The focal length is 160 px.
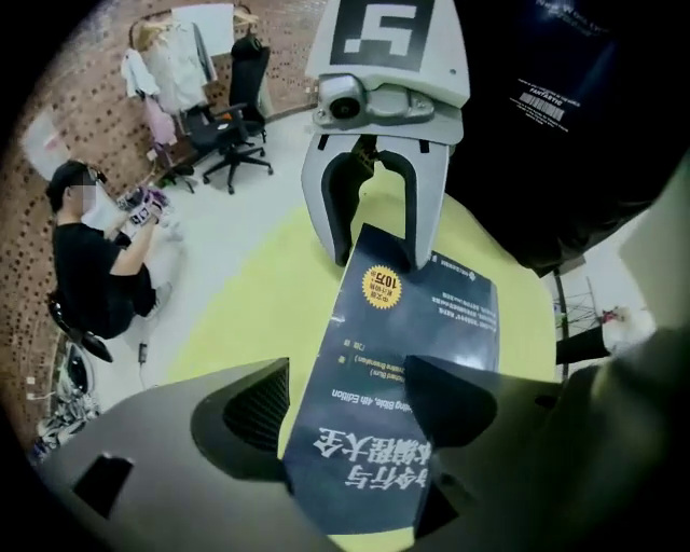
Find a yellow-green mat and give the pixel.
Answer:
(242, 314)

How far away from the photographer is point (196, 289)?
1047 millimetres

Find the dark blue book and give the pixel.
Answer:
[419,322]

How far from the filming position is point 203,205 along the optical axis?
1.40 meters

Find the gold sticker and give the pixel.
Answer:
(381, 286)
